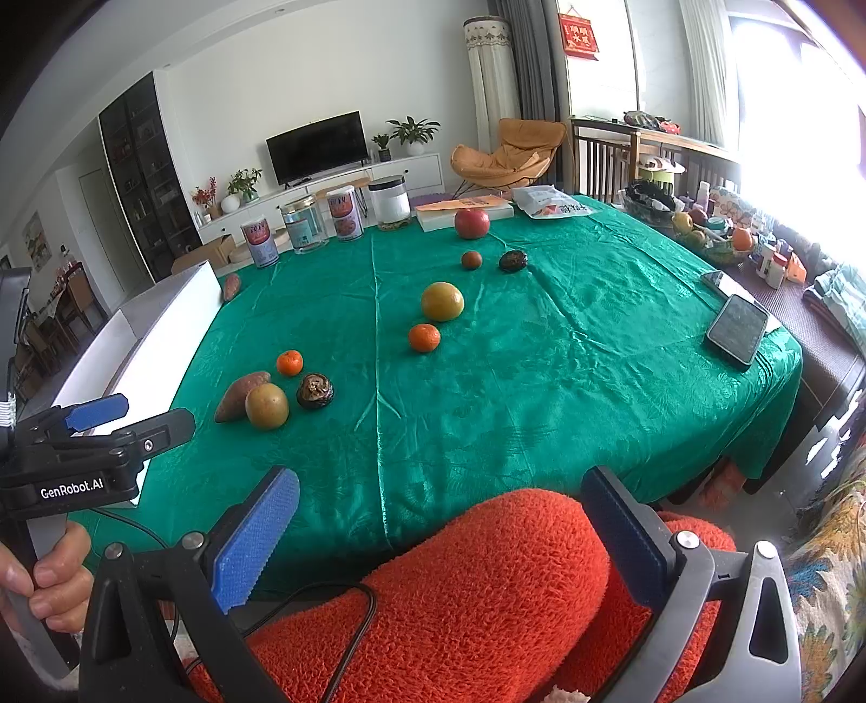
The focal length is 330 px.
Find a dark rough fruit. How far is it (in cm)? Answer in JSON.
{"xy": [314, 393], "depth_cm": 32.2}
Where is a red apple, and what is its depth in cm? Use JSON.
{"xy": [470, 223], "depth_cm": 57.3}
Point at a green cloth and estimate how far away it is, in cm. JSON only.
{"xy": [572, 362], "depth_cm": 33.4}
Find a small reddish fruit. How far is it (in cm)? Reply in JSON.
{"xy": [425, 338], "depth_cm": 36.7}
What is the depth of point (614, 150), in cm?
158.2
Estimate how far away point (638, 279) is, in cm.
44.0
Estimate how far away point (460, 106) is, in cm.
232.1
